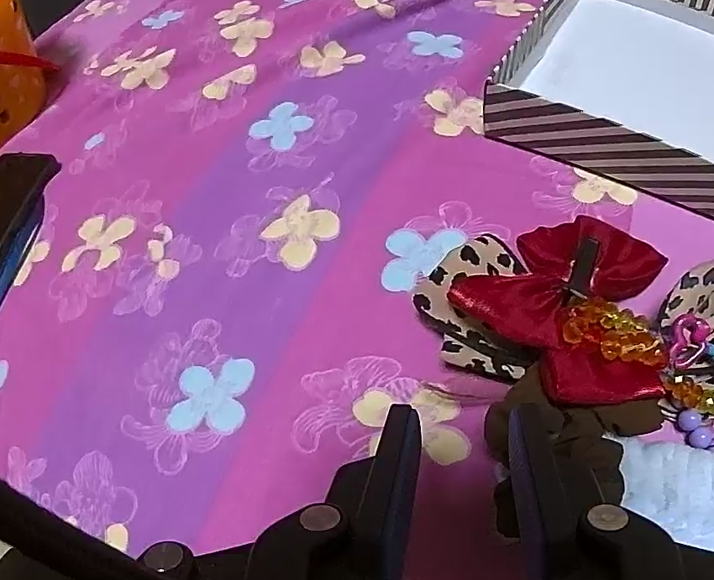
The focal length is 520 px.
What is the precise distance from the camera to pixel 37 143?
330 millimetres

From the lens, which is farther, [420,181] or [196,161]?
[196,161]

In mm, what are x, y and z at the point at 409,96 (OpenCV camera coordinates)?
(28, -117, 297)

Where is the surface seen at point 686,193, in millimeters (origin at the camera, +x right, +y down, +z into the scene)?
(162, -50, 217)

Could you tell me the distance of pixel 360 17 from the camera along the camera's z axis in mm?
338

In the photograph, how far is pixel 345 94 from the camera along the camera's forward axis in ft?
1.004

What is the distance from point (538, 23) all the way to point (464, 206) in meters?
0.140

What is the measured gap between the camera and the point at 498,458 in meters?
0.179

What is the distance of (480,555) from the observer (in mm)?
162

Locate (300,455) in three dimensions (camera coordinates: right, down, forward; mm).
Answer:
(-24, 63, 193)

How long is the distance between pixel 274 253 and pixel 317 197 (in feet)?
0.126

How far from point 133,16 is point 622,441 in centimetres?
54.5

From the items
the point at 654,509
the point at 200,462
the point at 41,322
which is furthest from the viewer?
the point at 41,322

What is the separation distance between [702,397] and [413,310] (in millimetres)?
124

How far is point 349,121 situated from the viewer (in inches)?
11.45

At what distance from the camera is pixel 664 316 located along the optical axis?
17.2 cm

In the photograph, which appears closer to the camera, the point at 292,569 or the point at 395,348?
the point at 292,569

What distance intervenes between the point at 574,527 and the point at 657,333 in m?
0.124

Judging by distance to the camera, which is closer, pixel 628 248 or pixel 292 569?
pixel 292 569

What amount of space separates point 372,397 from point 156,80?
28.4cm

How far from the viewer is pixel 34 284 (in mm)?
264

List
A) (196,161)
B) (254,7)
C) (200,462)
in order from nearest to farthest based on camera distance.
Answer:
(200,462)
(196,161)
(254,7)

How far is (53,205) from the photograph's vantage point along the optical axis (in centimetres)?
29.5
